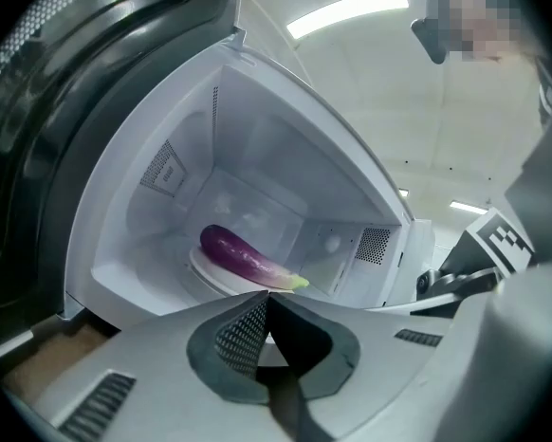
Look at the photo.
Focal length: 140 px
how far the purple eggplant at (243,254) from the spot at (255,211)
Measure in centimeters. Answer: roughly 20 centimeters
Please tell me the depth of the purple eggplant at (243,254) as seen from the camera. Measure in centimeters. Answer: Looks like 16 centimeters.
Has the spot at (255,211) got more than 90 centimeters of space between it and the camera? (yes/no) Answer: no
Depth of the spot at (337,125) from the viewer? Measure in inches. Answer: I'd say 4 inches.
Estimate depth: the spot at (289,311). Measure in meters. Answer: Approximately 0.08 meters.
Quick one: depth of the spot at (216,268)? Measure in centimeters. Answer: Its depth is about 15 centimeters.
